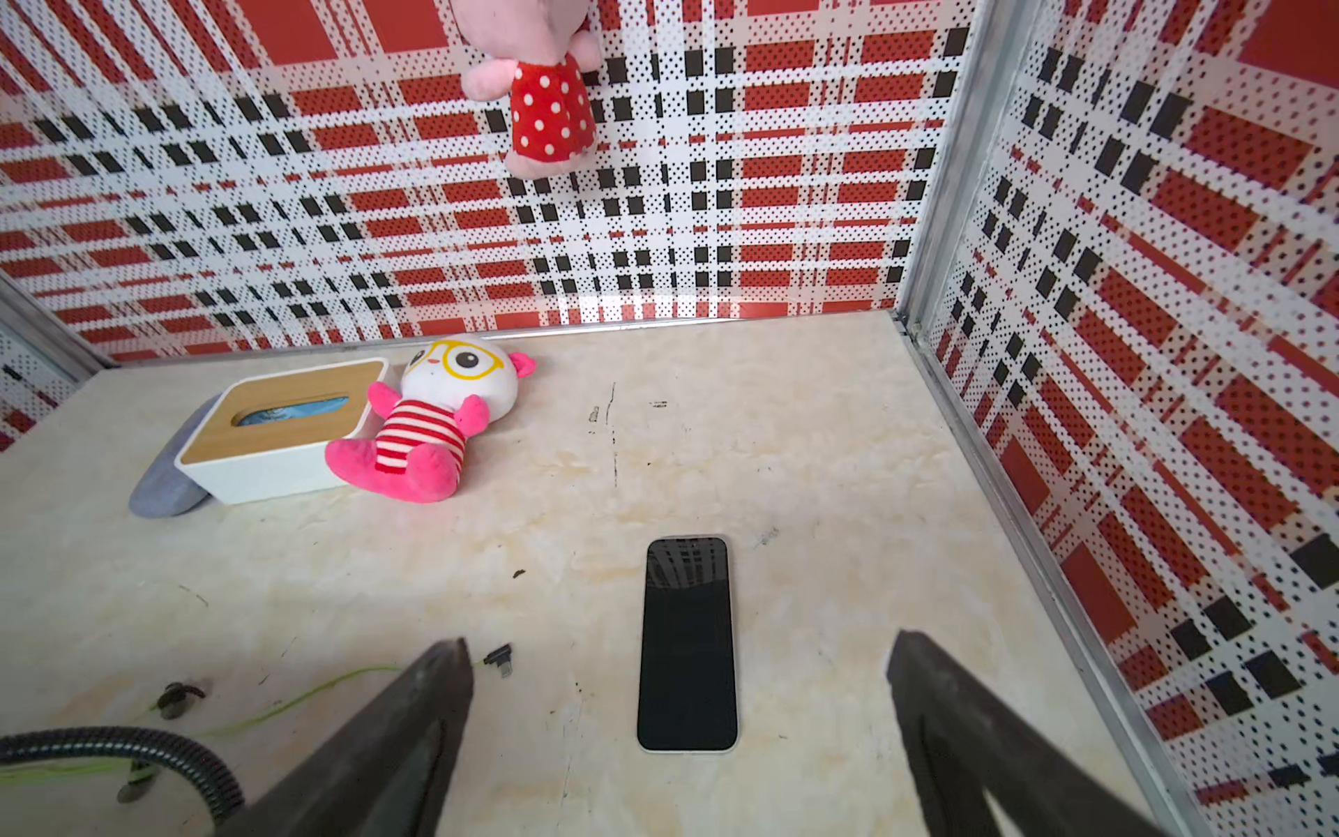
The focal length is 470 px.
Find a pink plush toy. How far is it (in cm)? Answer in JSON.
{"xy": [457, 385], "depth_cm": 47.7}
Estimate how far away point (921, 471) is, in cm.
45.4
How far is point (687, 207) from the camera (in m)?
0.584
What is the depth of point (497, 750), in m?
0.328
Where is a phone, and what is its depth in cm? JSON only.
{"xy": [685, 699], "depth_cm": 33.5}
